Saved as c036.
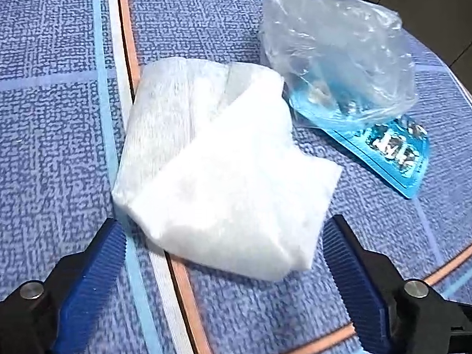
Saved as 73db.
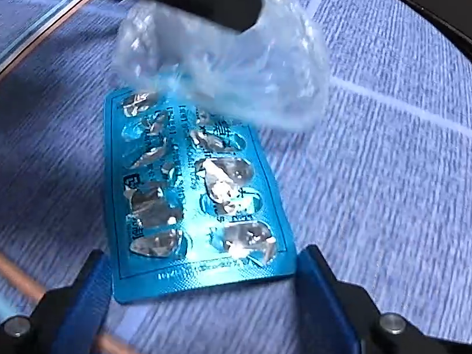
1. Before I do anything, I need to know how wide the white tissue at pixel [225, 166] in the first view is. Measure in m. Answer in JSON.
{"answer_m": 0.103}
